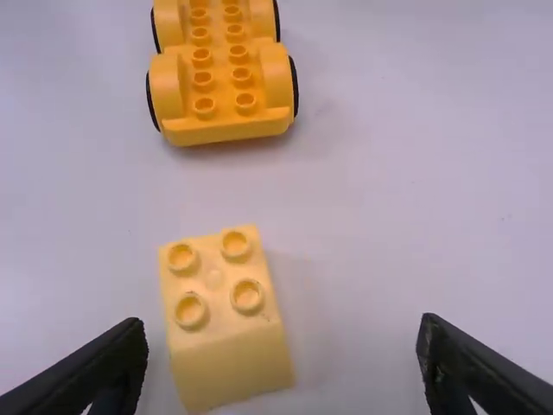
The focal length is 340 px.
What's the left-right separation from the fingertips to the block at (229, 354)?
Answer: Left: 1.4 centimeters
